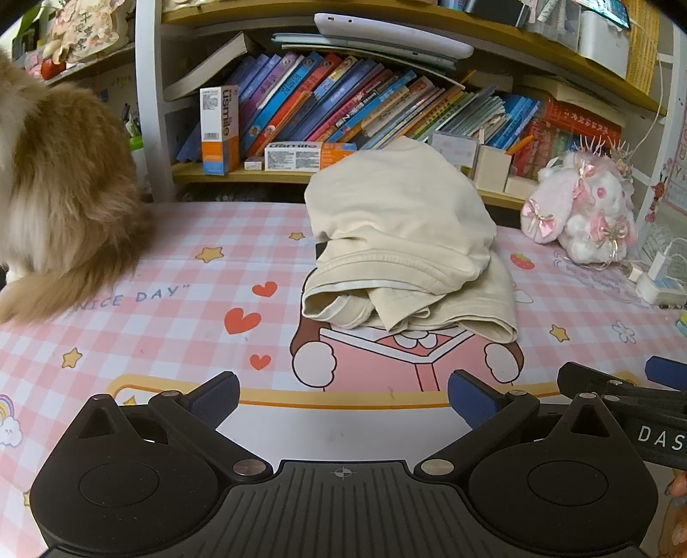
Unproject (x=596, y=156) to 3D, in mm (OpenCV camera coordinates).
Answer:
(395, -220, 352)

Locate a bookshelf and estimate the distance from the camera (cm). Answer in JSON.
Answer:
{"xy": [344, 107], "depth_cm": 44.4}

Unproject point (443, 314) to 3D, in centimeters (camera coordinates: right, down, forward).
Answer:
(8.4, 1.5, 26.3)

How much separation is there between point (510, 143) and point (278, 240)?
42.1 centimetres

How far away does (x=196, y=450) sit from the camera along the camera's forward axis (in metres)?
0.062

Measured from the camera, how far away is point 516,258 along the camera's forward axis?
0.385 metres

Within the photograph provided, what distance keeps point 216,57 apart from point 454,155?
412 millimetres

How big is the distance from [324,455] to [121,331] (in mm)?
213

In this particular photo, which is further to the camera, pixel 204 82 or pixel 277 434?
pixel 204 82

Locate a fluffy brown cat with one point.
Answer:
[55,193]

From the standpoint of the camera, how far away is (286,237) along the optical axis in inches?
15.06

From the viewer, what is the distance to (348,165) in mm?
366

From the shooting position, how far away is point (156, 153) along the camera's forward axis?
16.24 inches

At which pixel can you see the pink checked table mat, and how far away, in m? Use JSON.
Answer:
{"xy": [172, 309], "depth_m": 0.271}

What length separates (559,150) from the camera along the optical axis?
445mm

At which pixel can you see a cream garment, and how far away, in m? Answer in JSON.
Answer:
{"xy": [403, 240], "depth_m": 0.273}

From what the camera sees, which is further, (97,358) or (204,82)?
(204,82)

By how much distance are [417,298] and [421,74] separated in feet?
1.308

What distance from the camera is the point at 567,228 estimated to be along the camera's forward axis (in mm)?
384

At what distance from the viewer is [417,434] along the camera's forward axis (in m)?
0.194
